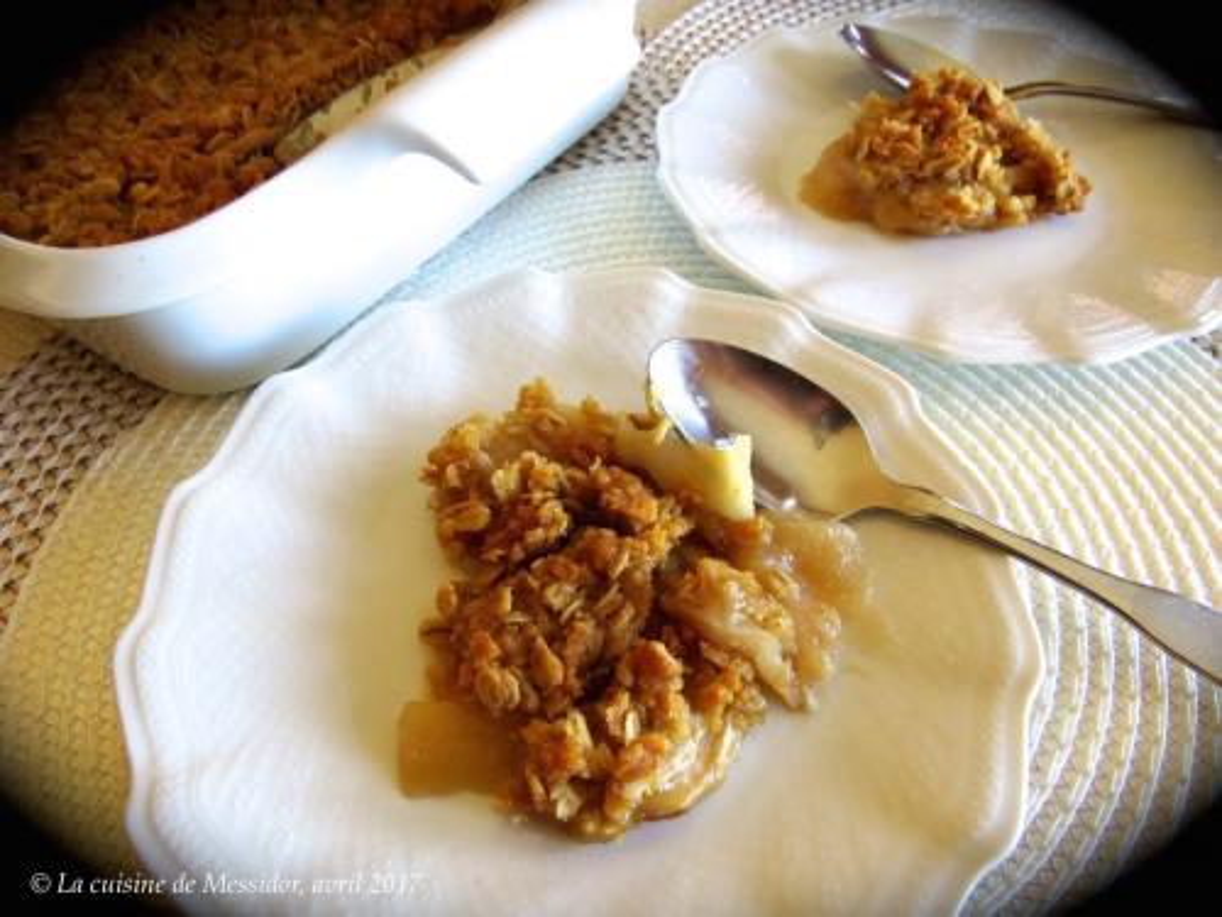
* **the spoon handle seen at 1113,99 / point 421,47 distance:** 24.6 cm
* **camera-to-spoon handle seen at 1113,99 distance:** 55.5 cm
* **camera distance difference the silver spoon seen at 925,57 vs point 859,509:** 13.8 cm
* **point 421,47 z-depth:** 52.3 cm
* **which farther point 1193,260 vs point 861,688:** point 1193,260
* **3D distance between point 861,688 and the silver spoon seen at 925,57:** 27.1 cm
